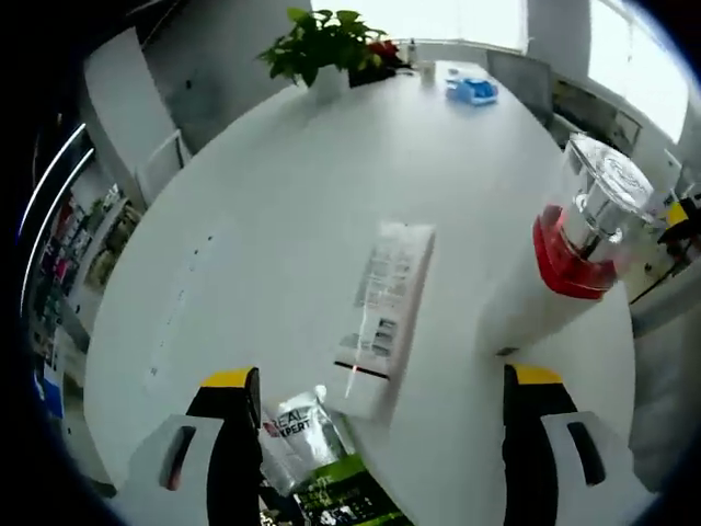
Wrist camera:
1. Is the spot at (319, 171) nearer the camera than the spot at (473, 184), or is it the reverse?
The spot at (473, 184).
2. For my depth test, please say which of the spot at (401, 363) and the spot at (496, 150) is the farther object.
The spot at (496, 150).
3. How far from the spot at (496, 150) is the spot at (473, 184)?
12.2 cm.
4. So how far away from us is the spot at (196, 138) in this picture?
187.1 cm.
5. From the camera's point of view, which is nearer: the spot at (457, 209) or the spot at (395, 285)?
The spot at (395, 285).
